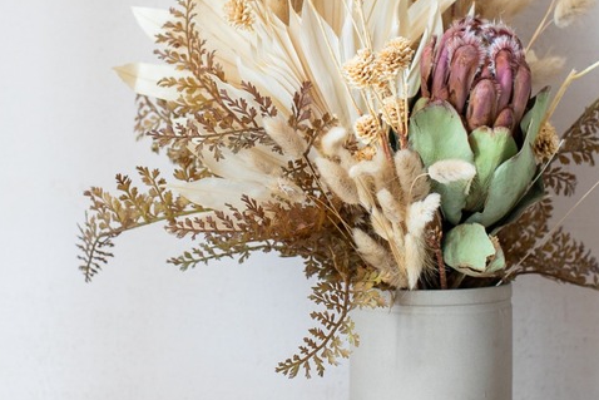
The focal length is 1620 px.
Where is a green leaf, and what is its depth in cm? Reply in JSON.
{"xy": [514, 171], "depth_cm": 121.5}
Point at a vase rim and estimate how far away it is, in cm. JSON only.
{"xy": [451, 296], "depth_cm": 126.3}
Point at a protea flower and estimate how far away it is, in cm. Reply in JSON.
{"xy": [476, 137], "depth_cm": 121.2}
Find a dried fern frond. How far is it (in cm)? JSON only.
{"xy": [574, 268], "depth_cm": 134.5}
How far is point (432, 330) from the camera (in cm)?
126.3
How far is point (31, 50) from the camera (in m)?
1.458
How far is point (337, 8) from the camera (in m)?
1.292
